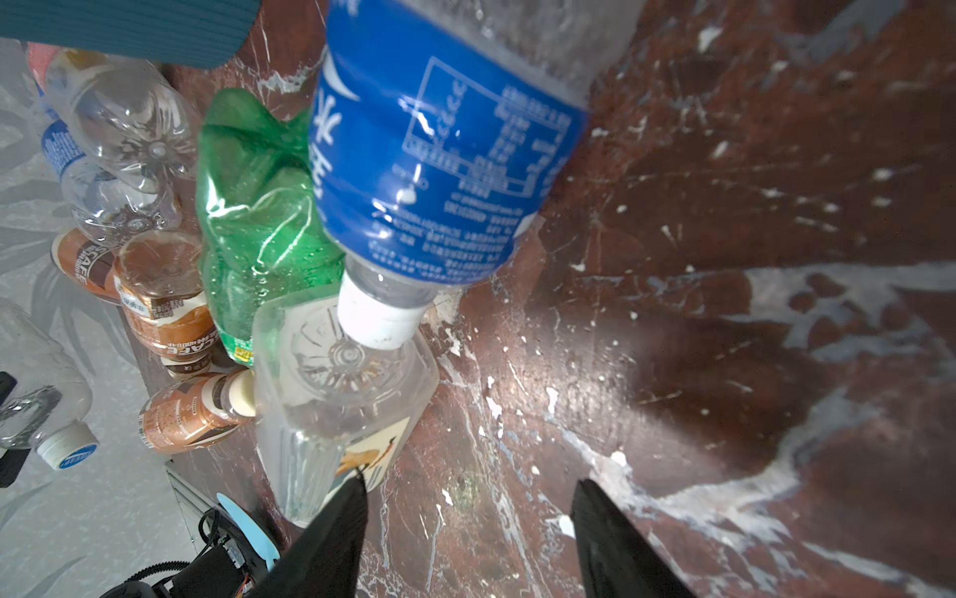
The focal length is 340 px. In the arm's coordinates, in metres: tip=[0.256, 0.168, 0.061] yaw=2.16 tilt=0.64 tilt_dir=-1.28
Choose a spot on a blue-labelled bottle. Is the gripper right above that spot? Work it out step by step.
Blue-labelled bottle: at (445, 171)
Where the gripper would land: (536, 404)
Offset right in the image ≈ 0.001 m
Offset up in the image ≈ 0.079 m
Image right, in the arm's axes = (cos(yaw), sin(yaw)) = (cos(2.16), sin(2.16)) = (-0.556, 0.831)
Image up, in the arm's axes = (-sin(yaw), cos(yaw)) = (-0.831, -0.556)
Move = offset right × image right + offset up × image up = 0.001 × (-0.556, 0.831) + 0.079 × (-0.831, -0.556) = (-0.066, -0.043) m
New position = tip + move = (0.256, 0.168) + (-0.066, -0.043) = (0.190, 0.125) m
Distance to move = √((-0.066)² + (-0.043)²) = 0.079 m
Lined up (within 0.02 m)? 0.079 ≥ 0.02, so no
